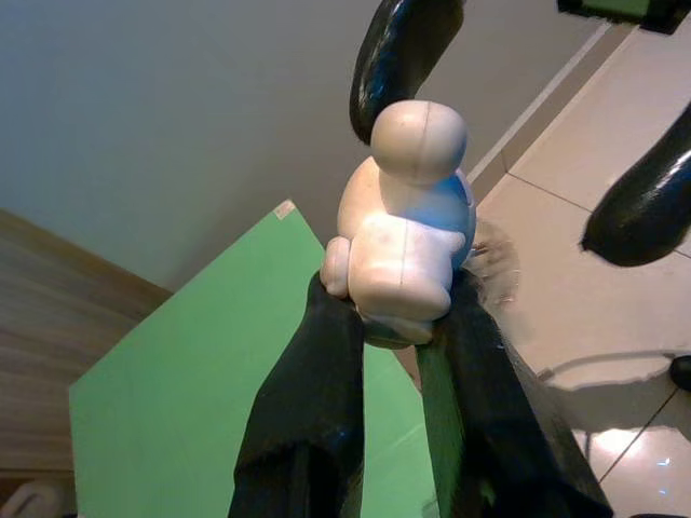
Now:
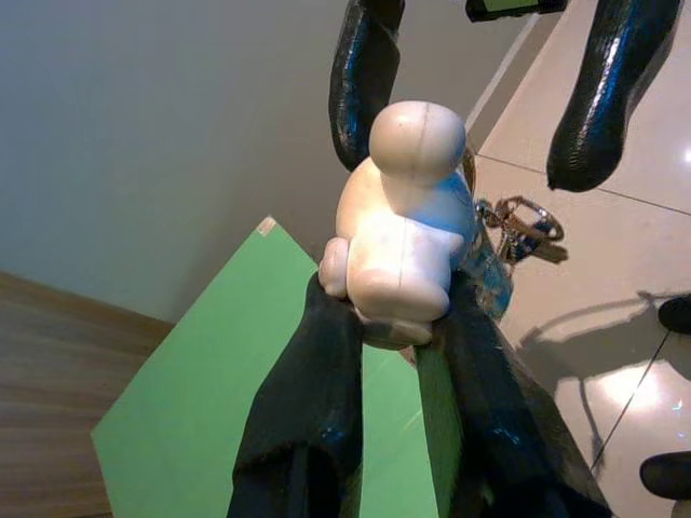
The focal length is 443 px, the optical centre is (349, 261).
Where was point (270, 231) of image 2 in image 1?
[287, 215]
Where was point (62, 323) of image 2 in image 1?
[57, 272]
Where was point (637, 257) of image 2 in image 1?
[657, 306]
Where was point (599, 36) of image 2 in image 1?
moved
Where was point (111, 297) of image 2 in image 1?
[112, 255]
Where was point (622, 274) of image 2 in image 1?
[638, 321]
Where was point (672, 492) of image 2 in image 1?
out of view
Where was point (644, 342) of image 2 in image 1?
[649, 395]
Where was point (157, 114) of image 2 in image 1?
[191, 74]
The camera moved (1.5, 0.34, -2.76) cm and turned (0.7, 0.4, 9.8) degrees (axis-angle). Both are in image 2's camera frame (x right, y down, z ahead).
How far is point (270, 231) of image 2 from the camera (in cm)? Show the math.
Same point in image 1: (287, 215)
Lens distortion: small
Corrected for the turn = (287, 215) rotated by (-0.7, -0.4, -9.8) degrees = (277, 232)
Shift in x = 277 - 270 = 7 px, too small to triangulate
Depth by eye: about 59.0 cm
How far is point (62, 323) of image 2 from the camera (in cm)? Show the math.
Same point in image 1: (57, 272)
Lens distortion: small
Corrected for the turn = (57, 272) rotated by (-0.7, -0.4, -9.8) degrees = (59, 328)
Shift in y = 328 - 323 = 5 px, too small to triangulate
Depth by eye: about 65.5 cm
